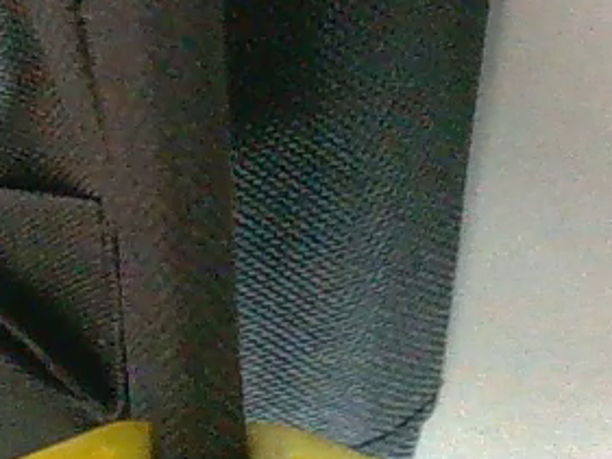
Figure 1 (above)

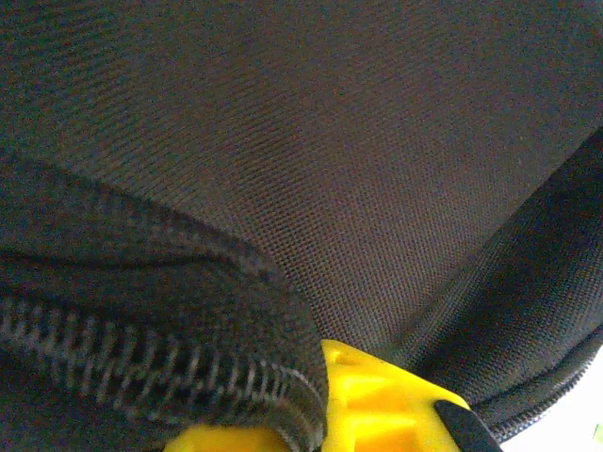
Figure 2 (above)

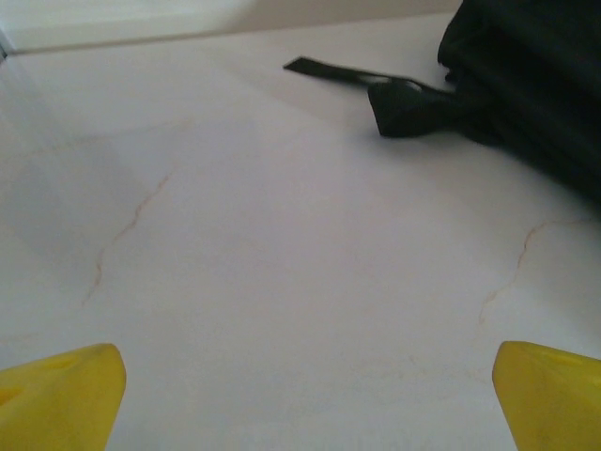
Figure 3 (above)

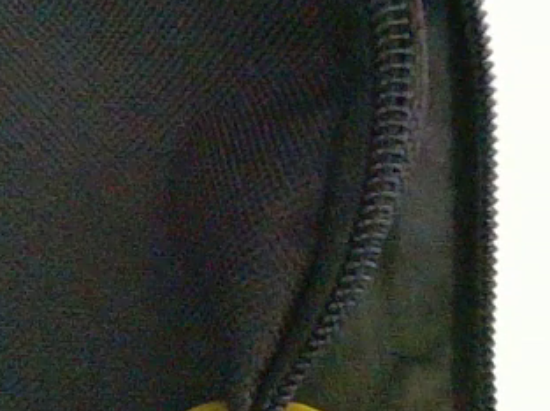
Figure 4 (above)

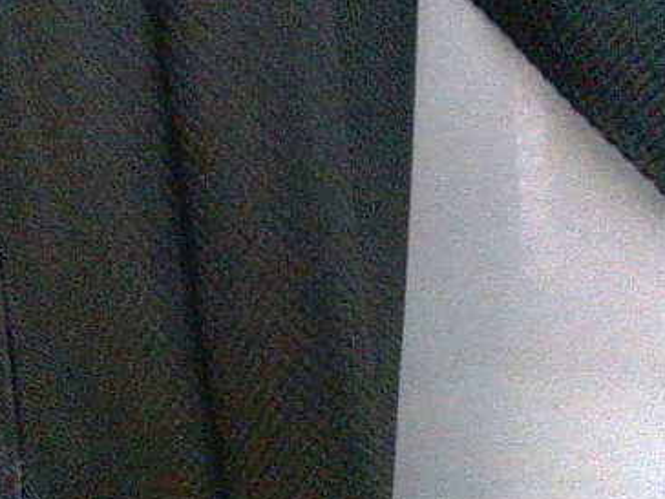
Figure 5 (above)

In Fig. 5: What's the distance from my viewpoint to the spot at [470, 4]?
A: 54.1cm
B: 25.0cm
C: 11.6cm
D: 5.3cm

C

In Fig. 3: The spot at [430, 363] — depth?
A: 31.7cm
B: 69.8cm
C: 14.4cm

C

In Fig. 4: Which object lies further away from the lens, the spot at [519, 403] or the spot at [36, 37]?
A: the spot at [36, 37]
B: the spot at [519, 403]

B

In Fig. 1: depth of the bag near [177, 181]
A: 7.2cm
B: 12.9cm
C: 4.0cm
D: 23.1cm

A

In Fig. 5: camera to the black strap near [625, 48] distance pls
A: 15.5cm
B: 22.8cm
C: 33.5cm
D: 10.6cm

D

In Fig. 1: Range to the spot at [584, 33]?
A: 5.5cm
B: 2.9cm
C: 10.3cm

C

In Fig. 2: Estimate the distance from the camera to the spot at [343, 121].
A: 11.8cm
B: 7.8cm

A

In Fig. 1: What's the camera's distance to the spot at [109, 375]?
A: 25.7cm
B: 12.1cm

B

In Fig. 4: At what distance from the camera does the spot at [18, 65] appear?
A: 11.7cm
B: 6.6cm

A

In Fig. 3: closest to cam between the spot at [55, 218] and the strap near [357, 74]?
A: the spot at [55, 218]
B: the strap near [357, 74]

A

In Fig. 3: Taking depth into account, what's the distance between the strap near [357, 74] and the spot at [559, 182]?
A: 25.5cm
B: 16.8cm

B

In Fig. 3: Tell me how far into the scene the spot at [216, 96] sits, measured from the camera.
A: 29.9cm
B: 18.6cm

A

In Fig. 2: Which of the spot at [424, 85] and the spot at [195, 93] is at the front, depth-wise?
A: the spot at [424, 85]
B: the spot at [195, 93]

B

